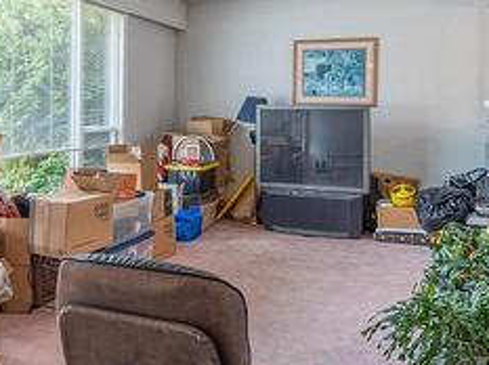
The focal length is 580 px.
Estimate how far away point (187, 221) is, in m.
5.330
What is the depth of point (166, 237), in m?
4.797
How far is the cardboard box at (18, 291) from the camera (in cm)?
348.6
